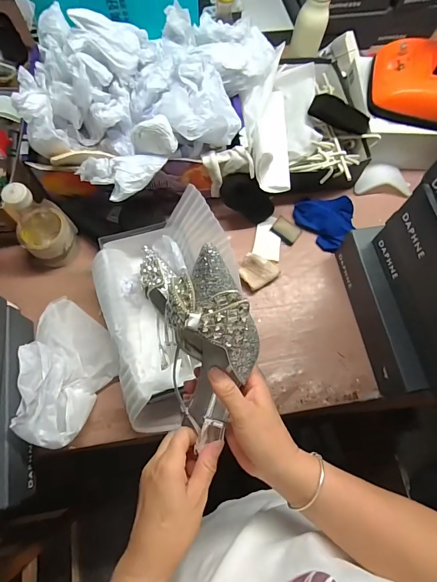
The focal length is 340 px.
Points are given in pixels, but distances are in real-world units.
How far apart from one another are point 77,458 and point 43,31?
111.4cm

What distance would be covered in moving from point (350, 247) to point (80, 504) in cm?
108.9

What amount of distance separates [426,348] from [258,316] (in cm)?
28.3

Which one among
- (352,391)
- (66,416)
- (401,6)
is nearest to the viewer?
(66,416)

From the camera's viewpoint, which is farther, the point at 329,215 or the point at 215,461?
the point at 329,215

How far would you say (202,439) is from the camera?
14.15 inches

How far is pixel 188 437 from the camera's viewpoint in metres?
0.357

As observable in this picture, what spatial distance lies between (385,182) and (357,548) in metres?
0.681

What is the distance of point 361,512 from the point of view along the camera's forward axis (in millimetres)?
314

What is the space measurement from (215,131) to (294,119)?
19.9 centimetres

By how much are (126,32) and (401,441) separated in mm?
1287

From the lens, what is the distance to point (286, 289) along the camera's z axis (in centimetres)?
69.0

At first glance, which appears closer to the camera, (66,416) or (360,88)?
(66,416)

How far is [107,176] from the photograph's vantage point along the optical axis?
0.581m

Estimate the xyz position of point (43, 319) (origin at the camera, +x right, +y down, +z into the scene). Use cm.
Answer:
(-32.0, 5.1, 62.8)

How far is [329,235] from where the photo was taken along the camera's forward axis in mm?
717

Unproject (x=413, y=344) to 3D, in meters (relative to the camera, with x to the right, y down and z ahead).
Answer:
(0.319, 0.087, 0.560)

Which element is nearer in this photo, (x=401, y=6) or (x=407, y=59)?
(x=407, y=59)

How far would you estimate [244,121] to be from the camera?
0.641m

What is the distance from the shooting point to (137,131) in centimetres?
57.2

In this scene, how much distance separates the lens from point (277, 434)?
0.338m

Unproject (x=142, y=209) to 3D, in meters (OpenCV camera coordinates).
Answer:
(-0.162, -0.173, 0.726)

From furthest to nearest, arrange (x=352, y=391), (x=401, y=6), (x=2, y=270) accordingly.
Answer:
1. (x=401, y=6)
2. (x=2, y=270)
3. (x=352, y=391)
